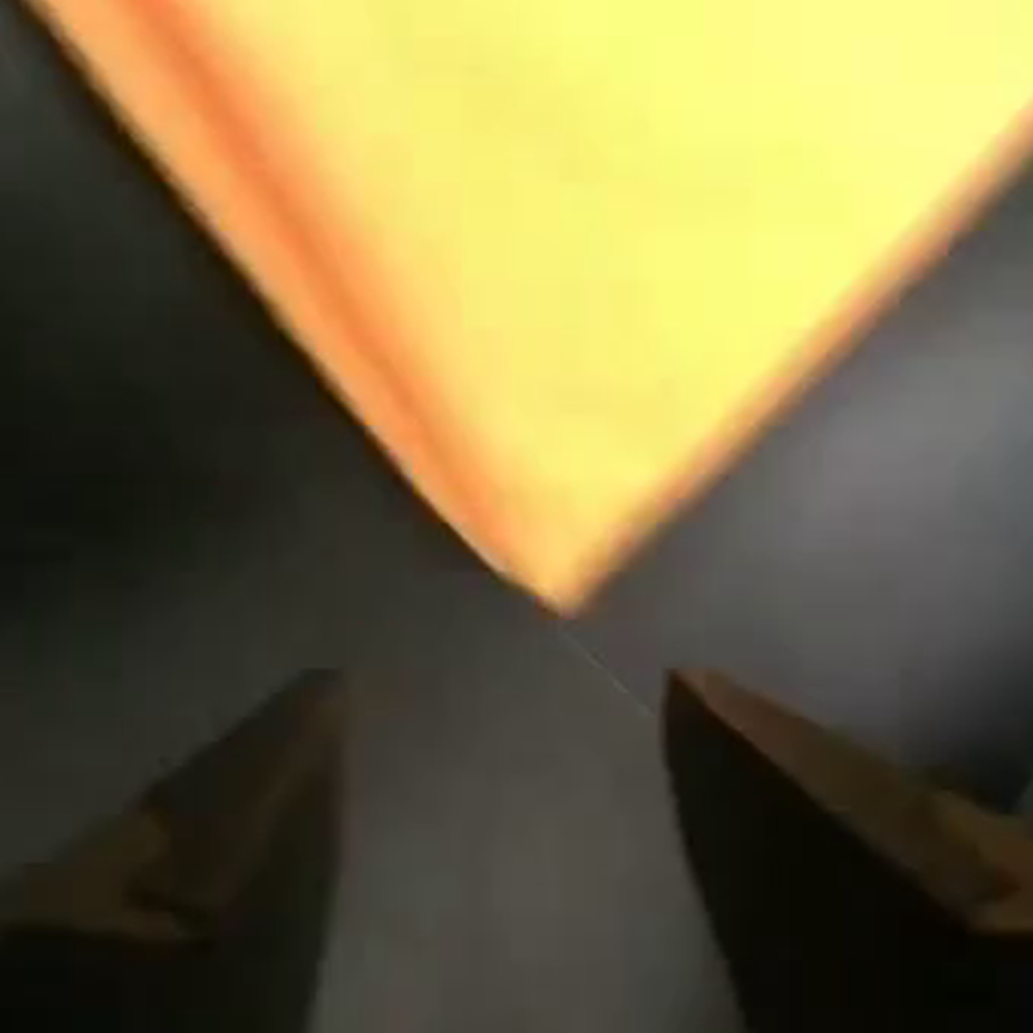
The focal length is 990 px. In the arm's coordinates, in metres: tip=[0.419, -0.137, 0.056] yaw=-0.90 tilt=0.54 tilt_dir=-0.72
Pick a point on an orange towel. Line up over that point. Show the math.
Orange towel: pixel (572, 202)
Where the gripper would land: (312, 592)
Error right in the image ~ 0.045 m
Error up in the image ~ 0.059 m
Image right, in the arm's axes = (cos(yaw), sin(yaw)) = (cos(-0.90), sin(-0.90)) = (0.622, -0.783)
Image up, in the arm's axes = (-sin(yaw), cos(yaw)) = (0.783, 0.622)
Move = error right * image right + error up * image up = 0.045 * (0.622, -0.783) + 0.059 * (0.783, 0.622) = (0.074, 0.001) m
Goal = tip + move = (0.419, -0.137) + (0.074, 0.001) = (0.493, -0.136) m
Distance to move = sqrt(0.074**2 + 0.001**2) = 0.074 m
Lined up before moving (within 0.02 m)? 0.074 >= 0.02, so no
